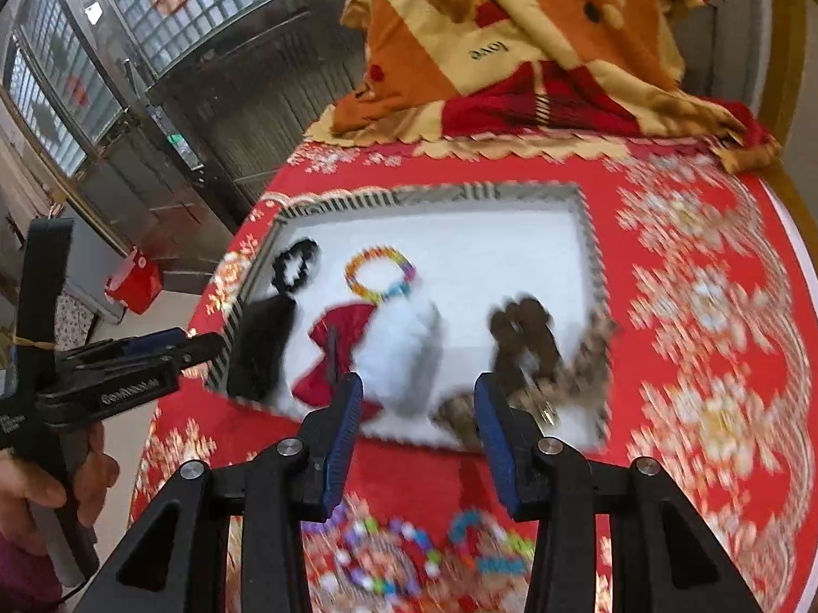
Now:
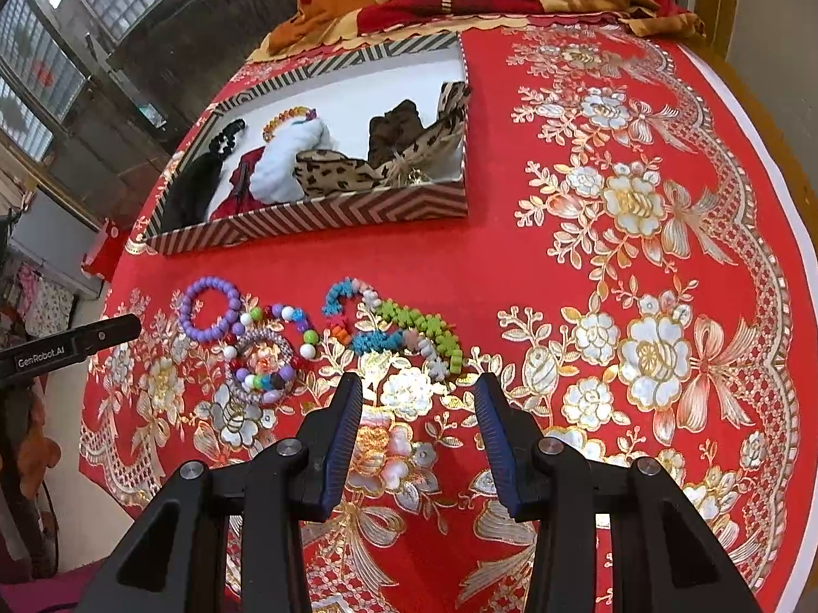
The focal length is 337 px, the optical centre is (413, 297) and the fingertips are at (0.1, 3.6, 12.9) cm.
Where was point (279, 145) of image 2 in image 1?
[388, 335]
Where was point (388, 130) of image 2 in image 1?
[514, 340]
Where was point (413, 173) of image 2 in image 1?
[550, 411]
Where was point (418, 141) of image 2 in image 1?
[558, 381]
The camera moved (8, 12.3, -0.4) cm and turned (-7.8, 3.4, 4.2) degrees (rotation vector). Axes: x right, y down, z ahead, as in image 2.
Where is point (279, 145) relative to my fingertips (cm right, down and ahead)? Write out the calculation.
Match in image 1: (388, 335)
Lens distortion: too large to triangulate
Depth by eye ≈ 23.7 cm
Right of the camera ≈ -10.8 cm
Down from the camera ≈ -12.2 cm
From the fingertips = (right, down, depth) − fingertips = (-10.8, -12.2, 23.7) − (0.1, 3.6, 12.9) = (-10.9, -15.8, 10.8) cm
If I closed now, would that point be between the fingertips? no
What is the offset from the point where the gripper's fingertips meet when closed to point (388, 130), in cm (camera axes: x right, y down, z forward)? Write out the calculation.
Match in image 1: (514, 340)
Lens distortion: too large to triangulate
Depth by eye ≈ 23.0 cm
Right of the camera ≈ -1.9 cm
Down from the camera ≈ -12.5 cm
From the fingertips = (right, down, depth) − fingertips = (-1.9, -12.5, 23.0) − (0.1, 3.6, 12.9) = (-2.0, -16.1, 10.1) cm
If I closed now, would that point be between the fingertips? no
